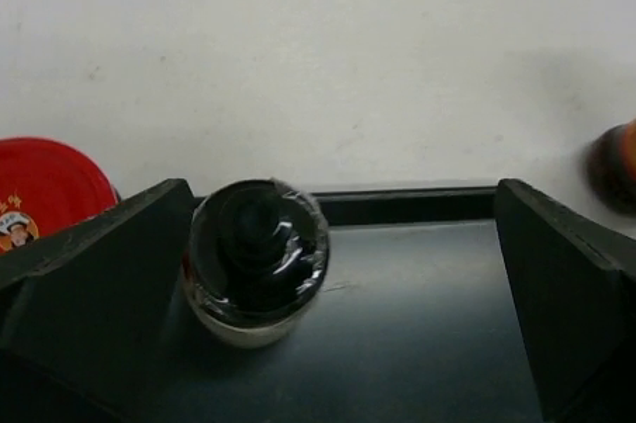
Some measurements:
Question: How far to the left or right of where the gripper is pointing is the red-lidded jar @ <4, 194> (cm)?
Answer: left 11.1 cm

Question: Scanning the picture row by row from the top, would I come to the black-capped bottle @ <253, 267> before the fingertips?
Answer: no

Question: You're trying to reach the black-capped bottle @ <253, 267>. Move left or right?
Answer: left

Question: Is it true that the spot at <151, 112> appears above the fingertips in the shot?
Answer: yes

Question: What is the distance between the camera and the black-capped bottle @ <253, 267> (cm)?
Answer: 20.5 cm

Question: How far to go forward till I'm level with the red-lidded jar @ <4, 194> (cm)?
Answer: 1.5 cm

